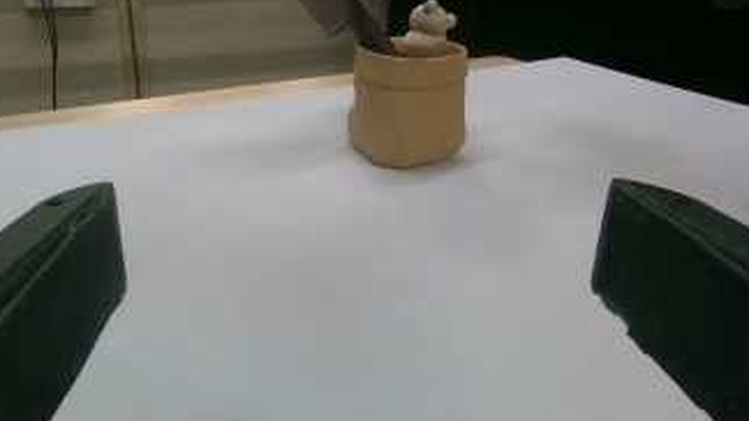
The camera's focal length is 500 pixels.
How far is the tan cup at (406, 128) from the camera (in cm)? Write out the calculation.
Actual size ≈ 7.4 cm
Edge pixels: (406, 58), (406, 167)
Apparent size = 167 − 58 = 109 px
Depth = focal length × actual size / apparent size = 500 × 7.4 / 109 = 33.9 cm
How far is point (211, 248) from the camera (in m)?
0.26
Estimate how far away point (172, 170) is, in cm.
33.1
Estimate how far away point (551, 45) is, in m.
1.26
